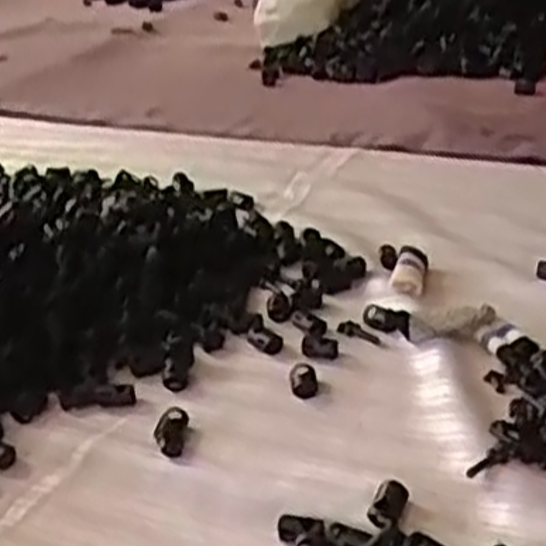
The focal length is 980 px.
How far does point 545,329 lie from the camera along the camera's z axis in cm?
50.5

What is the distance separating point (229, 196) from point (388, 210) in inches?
4.66

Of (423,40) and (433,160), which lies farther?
(423,40)

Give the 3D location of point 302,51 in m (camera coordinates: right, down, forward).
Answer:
(0.029, -0.210, 0.955)

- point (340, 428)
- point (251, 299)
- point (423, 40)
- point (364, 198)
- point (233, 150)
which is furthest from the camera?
point (423, 40)

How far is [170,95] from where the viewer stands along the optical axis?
0.89m

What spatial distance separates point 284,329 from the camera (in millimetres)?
546

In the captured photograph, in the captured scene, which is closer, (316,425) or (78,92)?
(316,425)

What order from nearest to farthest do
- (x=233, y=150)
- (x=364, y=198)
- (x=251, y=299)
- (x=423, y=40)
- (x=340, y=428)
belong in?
(x=340, y=428)
(x=251, y=299)
(x=364, y=198)
(x=233, y=150)
(x=423, y=40)

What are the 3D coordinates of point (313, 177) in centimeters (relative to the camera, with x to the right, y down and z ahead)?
(3.0, -6.9, 71.4)

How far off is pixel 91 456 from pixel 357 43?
55.2 cm

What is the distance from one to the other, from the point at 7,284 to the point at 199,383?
12.0 cm

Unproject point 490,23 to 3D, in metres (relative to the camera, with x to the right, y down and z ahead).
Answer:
(0.176, -0.201, 0.801)

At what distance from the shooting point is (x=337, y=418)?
47.4 cm

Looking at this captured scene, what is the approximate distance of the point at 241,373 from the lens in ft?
1.71

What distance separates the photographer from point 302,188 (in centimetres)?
70.5

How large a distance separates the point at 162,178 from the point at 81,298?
0.709 feet

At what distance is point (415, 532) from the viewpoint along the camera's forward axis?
39.4 centimetres

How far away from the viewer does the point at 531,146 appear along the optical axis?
2.208 ft

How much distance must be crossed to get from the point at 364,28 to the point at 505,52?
16.9 centimetres

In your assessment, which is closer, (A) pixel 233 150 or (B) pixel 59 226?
(B) pixel 59 226

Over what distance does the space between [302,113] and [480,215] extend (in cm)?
22.3

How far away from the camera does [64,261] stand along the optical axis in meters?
0.57
